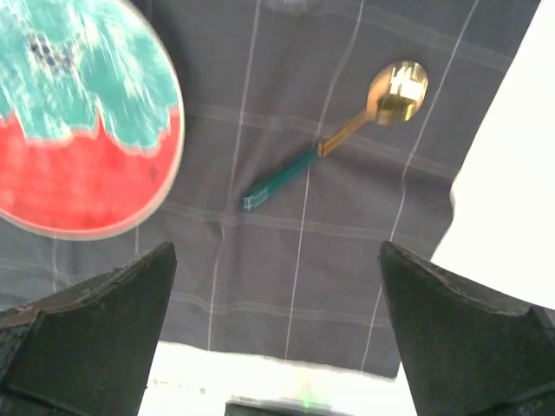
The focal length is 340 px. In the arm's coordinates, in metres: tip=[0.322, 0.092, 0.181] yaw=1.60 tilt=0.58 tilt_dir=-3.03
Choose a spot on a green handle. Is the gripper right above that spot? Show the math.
Green handle: at (257, 195)
Spot straight below the gripper: (286, 169)
Offset right in the picture ≈ -0.027 m
Offset up in the picture ≈ -0.024 m
Picture right, in the arm's axes = (cos(yaw), sin(yaw)) = (cos(1.60), sin(1.60)) = (-0.029, 1.000)
Picture up, in the arm's axes = (-sin(yaw), cos(yaw)) = (-1.000, -0.029)
Move = offset right * picture right + offset up * picture up = -0.027 * (-0.029, 1.000) + (-0.024) * (-1.000, -0.029) = (0.025, -0.026) m
Goal = tip + move = (0.322, 0.092) + (0.025, -0.026) = (0.347, 0.066) m
Distance to move = sqrt(0.025^2 + (-0.026)^2) = 0.036 m
Lined up (within 0.02 m)? 0.036 >= 0.02, so no
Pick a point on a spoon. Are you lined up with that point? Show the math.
Spoon: at (397, 88)
Spot straight below the gripper: (286, 169)
Offset right in the picture ≈ 0.092 m
Offset up in the picture ≈ 0.069 m
Picture right, in the arm's axes = (cos(yaw), sin(yaw)) = (cos(1.60), sin(1.60)) = (-0.029, 1.000)
Picture up, in the arm's axes = (-sin(yaw), cos(yaw)) = (-1.000, -0.029)
Move = offset right * picture right + offset up * picture up = 0.092 * (-0.029, 1.000) + 0.069 * (-1.000, -0.029) = (-0.072, 0.090) m
Goal = tip + move = (0.322, 0.092) + (-0.072, 0.090) = (0.250, 0.182) m
Distance to move = sqrt((-0.072)^2 + 0.090^2) = 0.115 m
Lined up (within 0.02 m)? 0.115 >= 0.02, so no
